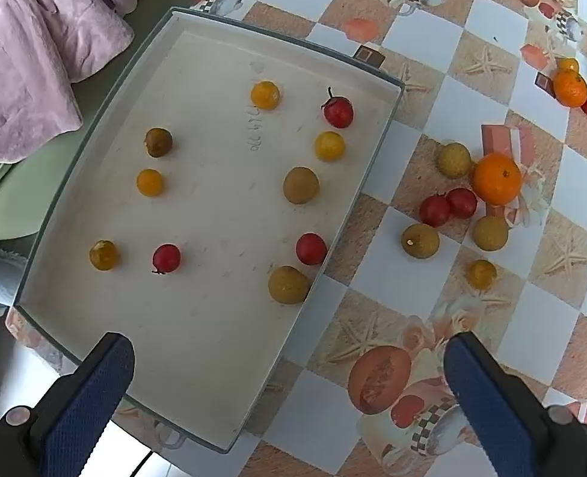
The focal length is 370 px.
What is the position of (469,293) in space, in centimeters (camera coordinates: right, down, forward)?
(13.1, 4.1, 25.1)

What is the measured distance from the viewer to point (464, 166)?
24.6 centimetres

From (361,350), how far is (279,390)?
0.065 metres

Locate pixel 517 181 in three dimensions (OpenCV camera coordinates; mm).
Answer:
(164, -41, 232)

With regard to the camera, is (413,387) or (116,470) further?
(116,470)

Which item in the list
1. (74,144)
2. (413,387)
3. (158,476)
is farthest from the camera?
(158,476)

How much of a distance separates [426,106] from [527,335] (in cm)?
20.1

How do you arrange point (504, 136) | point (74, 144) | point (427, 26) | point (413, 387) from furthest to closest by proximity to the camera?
point (74, 144) → point (427, 26) → point (504, 136) → point (413, 387)

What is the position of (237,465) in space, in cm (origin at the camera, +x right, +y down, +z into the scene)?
(-4.2, 17.5, 24.5)

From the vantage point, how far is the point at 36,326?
0.770 ft

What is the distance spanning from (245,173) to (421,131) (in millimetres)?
142

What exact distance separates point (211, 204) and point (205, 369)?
0.122 metres

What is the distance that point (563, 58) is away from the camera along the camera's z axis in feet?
0.888

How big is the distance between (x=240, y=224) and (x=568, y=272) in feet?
0.884

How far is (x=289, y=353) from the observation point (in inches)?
10.11

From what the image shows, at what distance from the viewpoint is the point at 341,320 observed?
0.257m

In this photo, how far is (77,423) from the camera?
72mm

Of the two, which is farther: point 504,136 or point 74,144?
point 74,144

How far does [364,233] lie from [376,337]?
0.076 m

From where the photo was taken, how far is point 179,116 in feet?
0.926

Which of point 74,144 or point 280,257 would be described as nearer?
point 280,257

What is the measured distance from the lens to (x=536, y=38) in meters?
0.277

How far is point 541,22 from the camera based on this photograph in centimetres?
27.9
